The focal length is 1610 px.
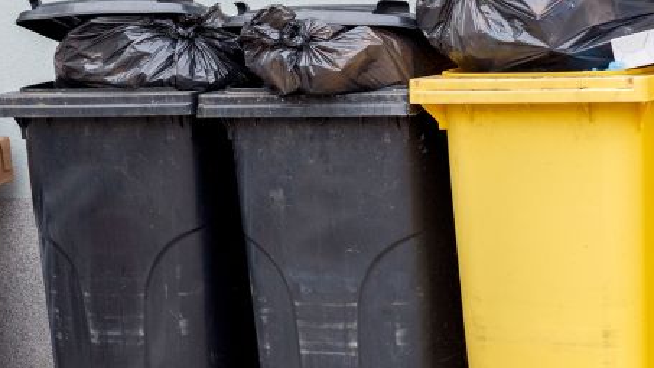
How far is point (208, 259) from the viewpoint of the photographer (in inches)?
206

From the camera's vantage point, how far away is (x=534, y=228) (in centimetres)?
458

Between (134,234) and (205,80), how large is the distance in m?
0.55

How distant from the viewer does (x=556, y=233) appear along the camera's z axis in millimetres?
4548

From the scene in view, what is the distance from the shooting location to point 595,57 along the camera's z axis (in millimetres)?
4642

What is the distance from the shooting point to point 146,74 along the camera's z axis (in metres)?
5.19

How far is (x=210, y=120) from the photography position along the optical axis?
521 centimetres

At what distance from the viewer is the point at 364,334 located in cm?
493

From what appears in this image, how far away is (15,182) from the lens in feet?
21.2

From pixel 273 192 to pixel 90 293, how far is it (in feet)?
2.54

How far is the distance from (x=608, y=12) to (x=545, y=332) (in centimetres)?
94

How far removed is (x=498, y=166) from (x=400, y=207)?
1.23 feet

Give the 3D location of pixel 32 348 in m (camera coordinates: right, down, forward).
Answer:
(-1.18, 0.66, 6.49)

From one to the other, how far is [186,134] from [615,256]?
145 centimetres

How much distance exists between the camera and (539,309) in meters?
4.61

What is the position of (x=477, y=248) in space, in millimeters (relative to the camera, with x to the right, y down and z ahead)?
(438, 190, 4685)

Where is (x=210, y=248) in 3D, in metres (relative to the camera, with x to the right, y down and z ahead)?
(-0.38, 0.21, 5.23)

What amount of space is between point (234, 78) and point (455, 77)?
0.94 m
